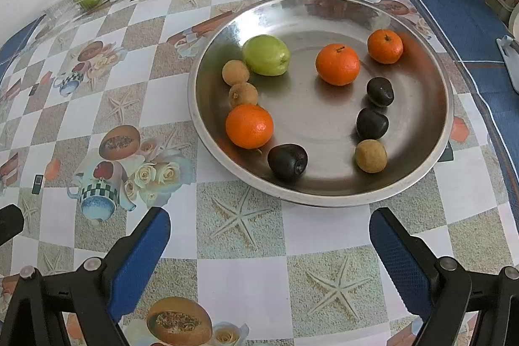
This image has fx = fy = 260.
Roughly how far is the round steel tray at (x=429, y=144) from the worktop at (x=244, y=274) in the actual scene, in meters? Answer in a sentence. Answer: The vector from the round steel tray at (x=429, y=144) to the worktop at (x=244, y=274) has a length of 0.170 meters.
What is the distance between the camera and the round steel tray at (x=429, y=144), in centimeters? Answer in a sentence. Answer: The round steel tray at (x=429, y=144) sits 17.2 centimeters from the camera.
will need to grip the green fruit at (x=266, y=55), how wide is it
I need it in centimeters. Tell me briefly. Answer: The green fruit at (x=266, y=55) has a width of 4.4 centimeters.
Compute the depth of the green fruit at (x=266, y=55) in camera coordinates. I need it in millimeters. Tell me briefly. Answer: The depth of the green fruit at (x=266, y=55) is 219 millimeters.
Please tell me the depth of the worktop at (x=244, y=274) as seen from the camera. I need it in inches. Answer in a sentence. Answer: From the viewpoint of this photo, the worktop at (x=244, y=274) is 6.5 inches away.
